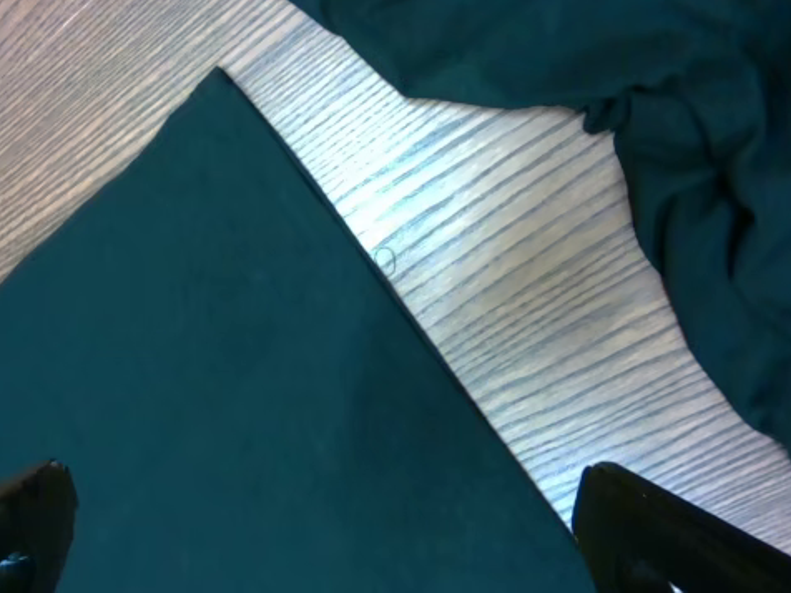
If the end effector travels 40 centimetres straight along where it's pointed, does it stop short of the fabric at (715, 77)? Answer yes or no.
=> no
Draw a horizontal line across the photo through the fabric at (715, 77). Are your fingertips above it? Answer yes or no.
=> no
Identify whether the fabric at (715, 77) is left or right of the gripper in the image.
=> right
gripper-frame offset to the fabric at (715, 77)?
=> 15.9 centimetres to the right / 6.1 centimetres up / 16.4 centimetres forward
